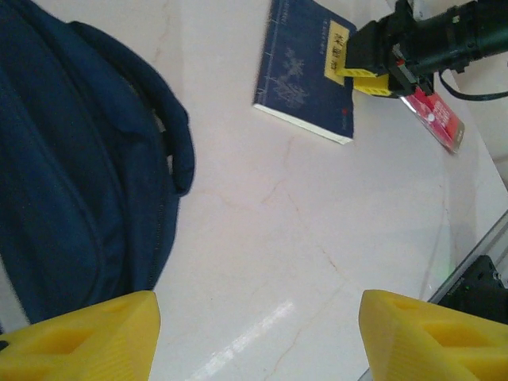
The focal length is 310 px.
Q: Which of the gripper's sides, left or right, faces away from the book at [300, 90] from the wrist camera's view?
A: left
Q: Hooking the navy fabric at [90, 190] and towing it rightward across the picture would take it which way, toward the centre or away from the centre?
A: toward the centre
